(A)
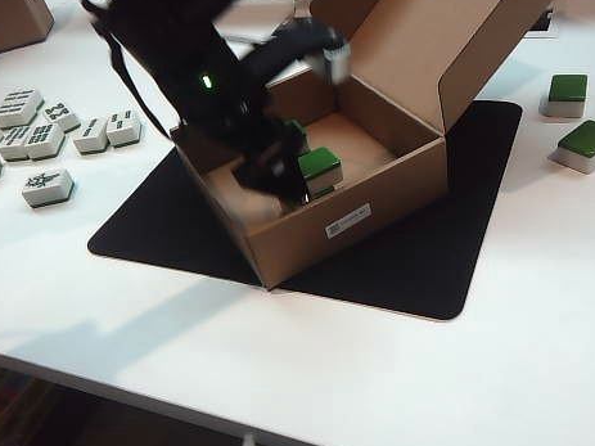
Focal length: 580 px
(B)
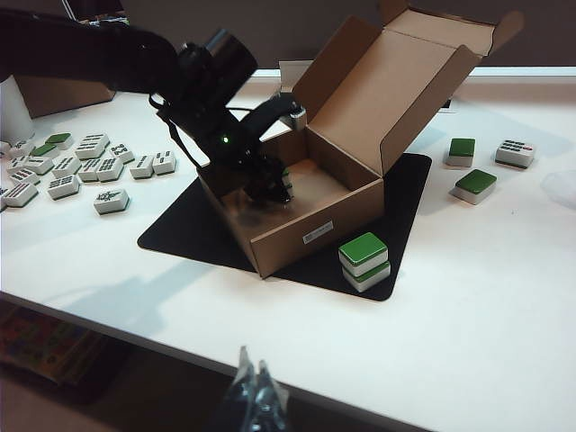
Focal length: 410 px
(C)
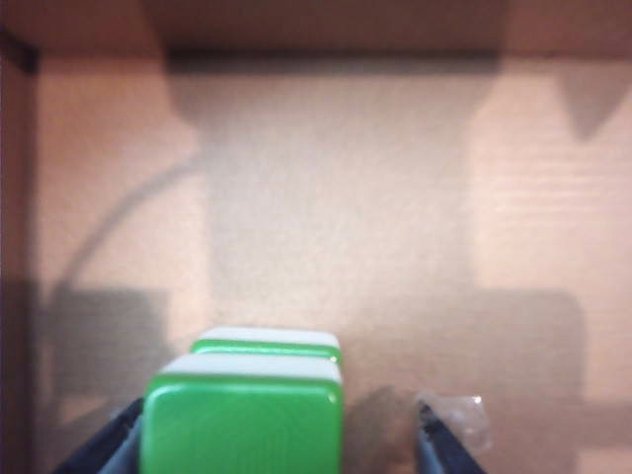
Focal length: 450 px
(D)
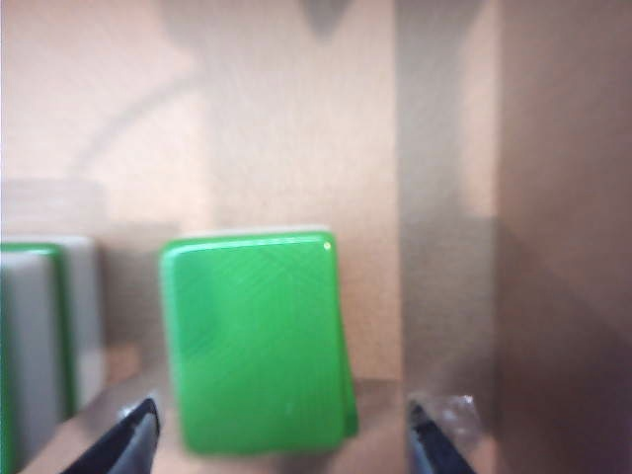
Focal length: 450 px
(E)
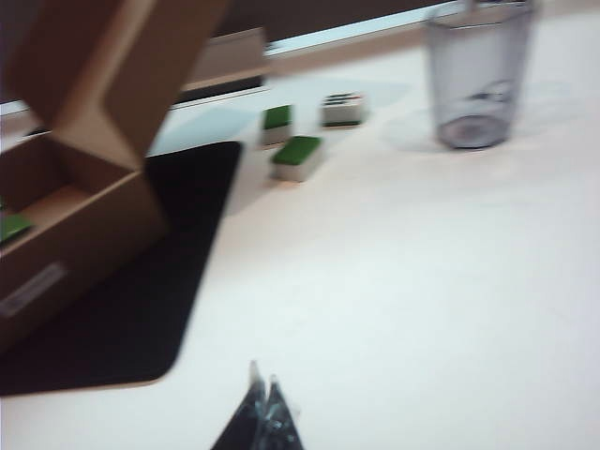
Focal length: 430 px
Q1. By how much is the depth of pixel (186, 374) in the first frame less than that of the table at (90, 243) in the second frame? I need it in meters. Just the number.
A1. 0.170

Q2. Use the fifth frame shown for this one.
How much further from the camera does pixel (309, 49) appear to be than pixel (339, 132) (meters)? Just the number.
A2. 0.249

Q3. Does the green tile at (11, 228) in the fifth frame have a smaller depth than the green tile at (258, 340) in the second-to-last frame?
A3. Nope.

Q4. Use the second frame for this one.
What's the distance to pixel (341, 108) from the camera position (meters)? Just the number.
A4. 0.616

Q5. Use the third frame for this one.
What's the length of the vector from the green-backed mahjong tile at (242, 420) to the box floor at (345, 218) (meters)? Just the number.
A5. 0.057

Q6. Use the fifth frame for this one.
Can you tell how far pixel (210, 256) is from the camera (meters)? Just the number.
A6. 0.324

